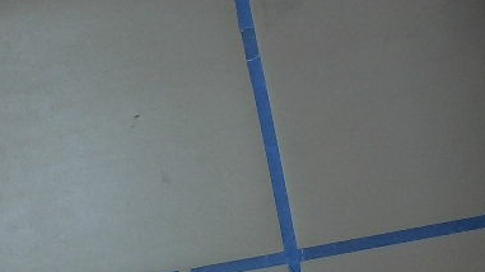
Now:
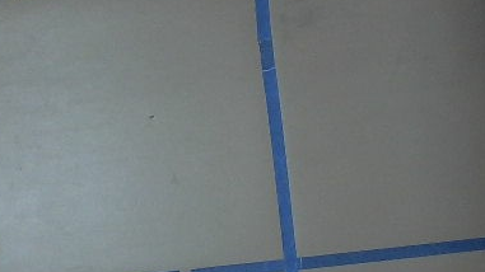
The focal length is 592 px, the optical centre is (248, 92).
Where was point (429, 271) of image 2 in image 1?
[434, 253]
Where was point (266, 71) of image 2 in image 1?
[251, 61]
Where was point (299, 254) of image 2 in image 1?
[300, 245]
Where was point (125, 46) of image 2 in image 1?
[103, 46]
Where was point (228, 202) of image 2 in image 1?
[222, 198]
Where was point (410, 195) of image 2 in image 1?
[409, 176]
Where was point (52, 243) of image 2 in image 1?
[47, 252]
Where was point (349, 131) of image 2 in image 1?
[341, 116]
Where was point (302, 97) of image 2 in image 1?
[290, 84]
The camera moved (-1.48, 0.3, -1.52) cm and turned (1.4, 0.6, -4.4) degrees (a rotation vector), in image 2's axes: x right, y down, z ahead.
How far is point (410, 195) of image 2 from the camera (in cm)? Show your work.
In image 1: (409, 176)
Lens distortion: small
Corrected for the turn = (409, 176) rotated by (-1.4, -0.6, 4.4) degrees = (396, 202)
Parallax in x = 396 - 410 = -14 px
Pixels from centre = 396 - 248 = 148 px
Depth = (focal length * move right - pixels from centre * move ahead) / parallax = (592 * (-1.48) - 148 * (-1.52)) / (-14) = (-876.16 - (-224.96)) / (-14) = -651.2 / (-14) = 46.5 cm
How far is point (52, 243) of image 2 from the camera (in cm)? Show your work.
In image 1: (47, 252)
Lens distortion: small
Corrected for the turn = (47, 252) rotated by (-1.4, -0.6, 4.4) degrees = (26, 252)
Parallax in x = 26 - 52 = -26 px
Pixels from centre = 26 - 248 = -222 px
Depth = (focal length * move right - pixels from centre * move ahead) / parallax = (592 * (-1.48) - (-222) * (-1.52)) / (-26) = (-876.16 - 337.44) / (-26) = -1213.6 / (-26) = 46.7 cm
